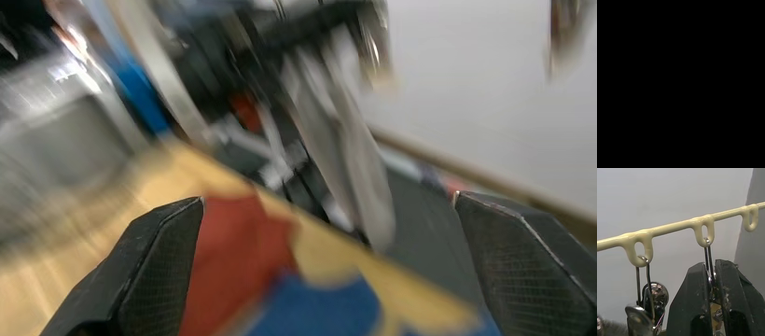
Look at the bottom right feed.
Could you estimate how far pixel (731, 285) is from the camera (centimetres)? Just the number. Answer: 7.4
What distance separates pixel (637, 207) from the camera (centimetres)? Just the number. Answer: 71.6
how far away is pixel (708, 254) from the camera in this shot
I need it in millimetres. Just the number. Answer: 125
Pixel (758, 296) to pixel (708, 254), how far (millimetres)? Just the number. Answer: 59
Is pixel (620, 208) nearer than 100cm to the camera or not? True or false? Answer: True.
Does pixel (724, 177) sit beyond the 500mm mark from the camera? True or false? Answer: True.
